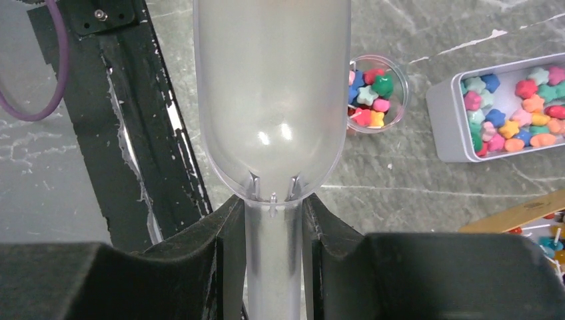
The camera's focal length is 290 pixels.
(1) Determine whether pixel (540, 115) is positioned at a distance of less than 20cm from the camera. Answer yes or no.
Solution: No.
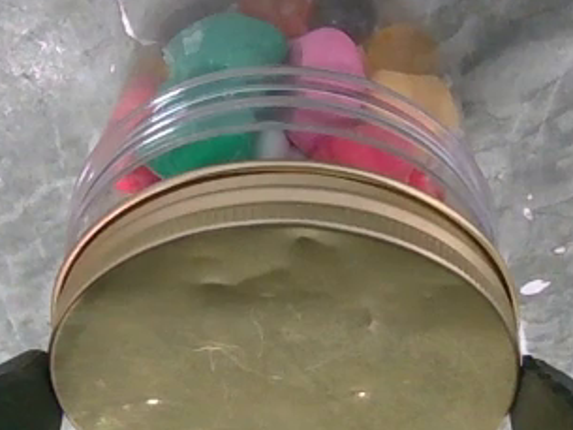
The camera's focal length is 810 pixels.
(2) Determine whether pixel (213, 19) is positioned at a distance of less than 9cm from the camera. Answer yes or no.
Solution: No.
